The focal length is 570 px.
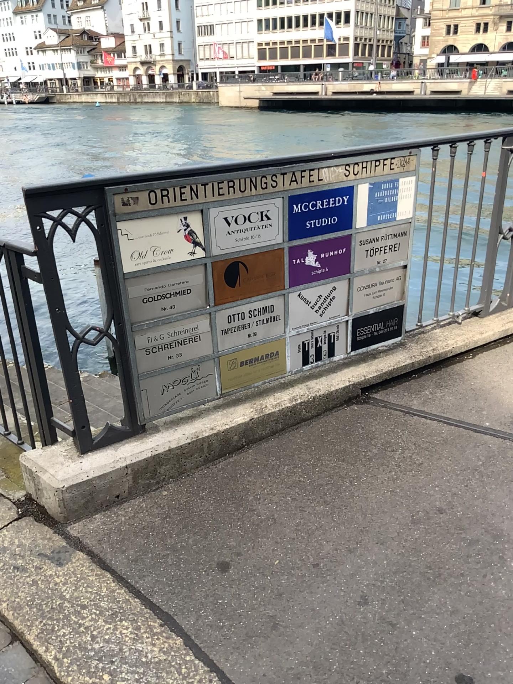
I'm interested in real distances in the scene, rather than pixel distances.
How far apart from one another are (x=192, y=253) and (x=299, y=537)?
1087 millimetres

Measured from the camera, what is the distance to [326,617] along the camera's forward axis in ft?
5.50

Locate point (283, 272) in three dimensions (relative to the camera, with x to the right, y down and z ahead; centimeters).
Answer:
(12, -26, 236)

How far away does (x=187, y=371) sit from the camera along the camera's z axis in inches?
89.9

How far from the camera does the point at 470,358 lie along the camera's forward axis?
9.90 feet

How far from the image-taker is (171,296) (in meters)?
2.14

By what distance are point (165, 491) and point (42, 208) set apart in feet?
3.76

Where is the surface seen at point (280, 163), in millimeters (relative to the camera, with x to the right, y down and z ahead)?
(98, -665, 2201)

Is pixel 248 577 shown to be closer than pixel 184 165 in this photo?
Yes

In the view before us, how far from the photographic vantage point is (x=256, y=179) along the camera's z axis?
2.16 metres

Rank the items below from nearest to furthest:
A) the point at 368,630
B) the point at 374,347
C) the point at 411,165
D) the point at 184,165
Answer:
the point at 368,630
the point at 184,165
the point at 411,165
the point at 374,347

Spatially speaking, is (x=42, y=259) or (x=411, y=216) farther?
(x=411, y=216)

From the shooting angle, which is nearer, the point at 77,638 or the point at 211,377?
the point at 77,638

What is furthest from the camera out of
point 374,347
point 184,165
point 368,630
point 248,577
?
point 374,347

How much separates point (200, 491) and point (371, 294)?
3.95ft

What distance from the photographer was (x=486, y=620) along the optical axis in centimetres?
164

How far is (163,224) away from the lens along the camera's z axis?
79.6 inches

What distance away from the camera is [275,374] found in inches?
99.4

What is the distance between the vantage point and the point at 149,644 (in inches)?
64.5

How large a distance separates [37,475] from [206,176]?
4.20 feet

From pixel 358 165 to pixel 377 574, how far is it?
158 centimetres

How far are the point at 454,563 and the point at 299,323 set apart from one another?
1132mm

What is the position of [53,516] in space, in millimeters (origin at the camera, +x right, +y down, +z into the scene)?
(-756, 678, 2125)
